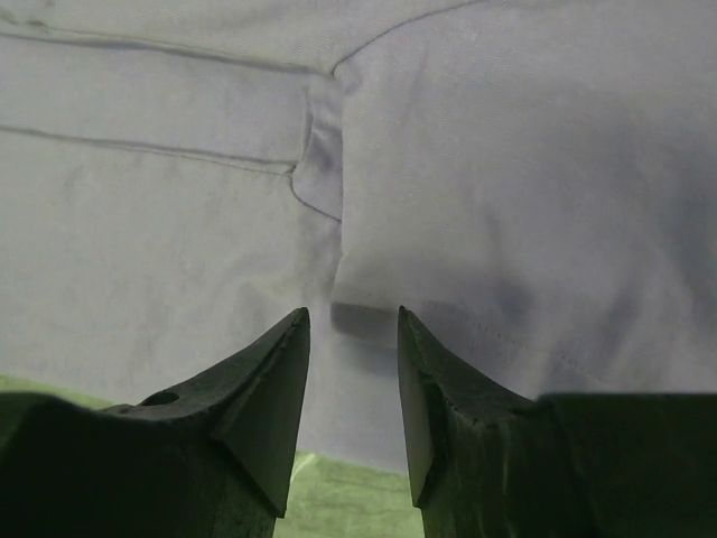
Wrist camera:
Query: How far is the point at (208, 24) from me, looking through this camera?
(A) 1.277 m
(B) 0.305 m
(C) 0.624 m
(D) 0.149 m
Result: (D) 0.149 m
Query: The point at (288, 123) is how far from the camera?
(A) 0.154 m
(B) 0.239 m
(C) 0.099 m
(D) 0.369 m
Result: (A) 0.154 m
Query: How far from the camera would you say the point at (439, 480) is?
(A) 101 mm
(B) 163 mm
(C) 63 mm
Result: (C) 63 mm
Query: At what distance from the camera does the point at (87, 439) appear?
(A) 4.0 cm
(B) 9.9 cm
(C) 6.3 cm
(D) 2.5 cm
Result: (A) 4.0 cm
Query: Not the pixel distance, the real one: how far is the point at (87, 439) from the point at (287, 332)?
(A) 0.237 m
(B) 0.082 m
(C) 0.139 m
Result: (B) 0.082 m
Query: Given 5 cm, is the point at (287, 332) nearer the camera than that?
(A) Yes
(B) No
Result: (B) No
